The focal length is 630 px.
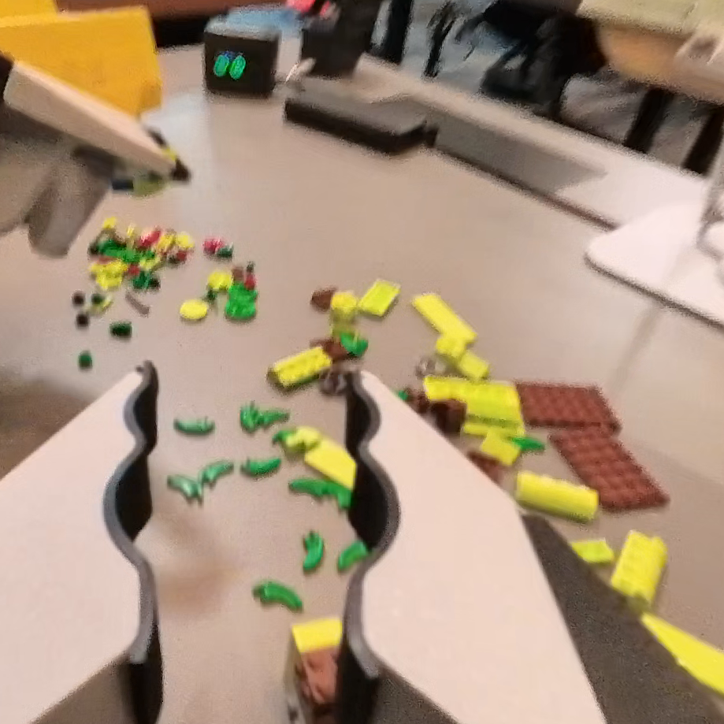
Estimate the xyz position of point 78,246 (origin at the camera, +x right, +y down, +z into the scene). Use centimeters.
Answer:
(-19.4, -7.6, 41.2)

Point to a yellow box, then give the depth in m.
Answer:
(71,42), 0.477 m

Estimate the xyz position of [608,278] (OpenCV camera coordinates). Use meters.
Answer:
(0.163, -0.053, 0.487)

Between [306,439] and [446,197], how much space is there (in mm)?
333

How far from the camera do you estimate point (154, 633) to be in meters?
0.071

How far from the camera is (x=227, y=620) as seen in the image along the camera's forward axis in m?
0.219

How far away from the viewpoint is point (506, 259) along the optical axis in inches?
19.22

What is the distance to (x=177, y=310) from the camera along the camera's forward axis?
373mm

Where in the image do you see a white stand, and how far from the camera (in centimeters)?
(646, 256), 51.4 centimeters

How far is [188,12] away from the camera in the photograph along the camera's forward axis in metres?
0.838

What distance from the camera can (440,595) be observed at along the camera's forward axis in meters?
0.079

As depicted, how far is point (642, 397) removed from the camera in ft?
1.238

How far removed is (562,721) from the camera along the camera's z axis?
0.065 metres
